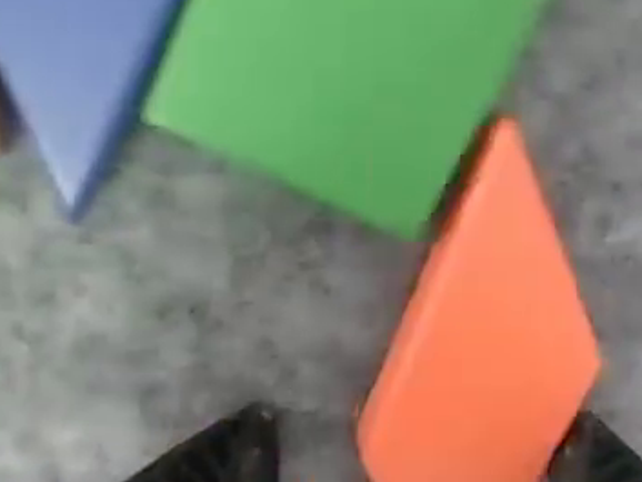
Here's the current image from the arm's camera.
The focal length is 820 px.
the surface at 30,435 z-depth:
12.2 centimeters
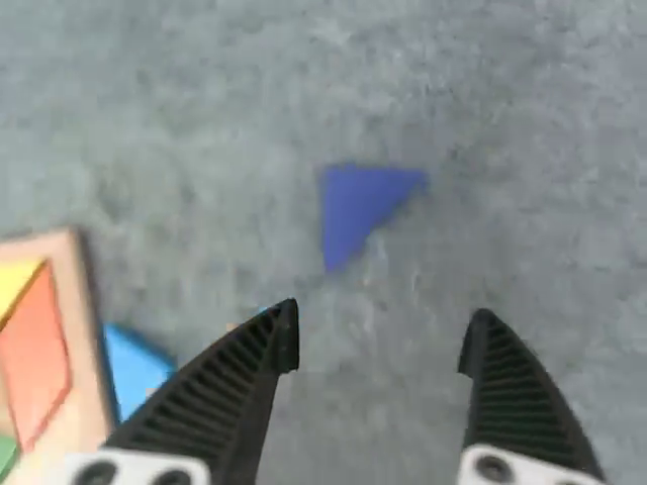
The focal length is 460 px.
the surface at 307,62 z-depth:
21.6 centimeters
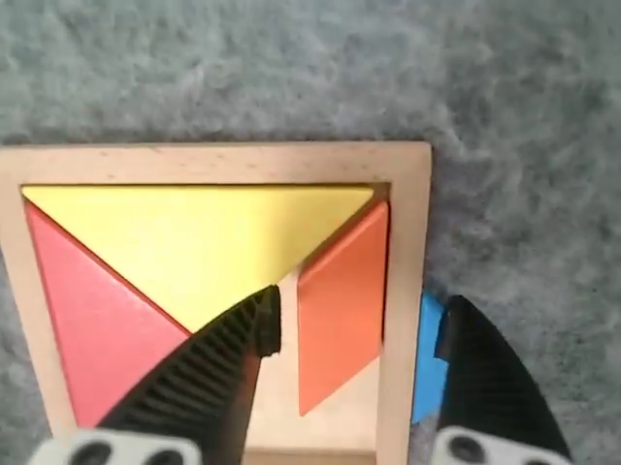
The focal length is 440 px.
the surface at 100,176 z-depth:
12.9 centimeters
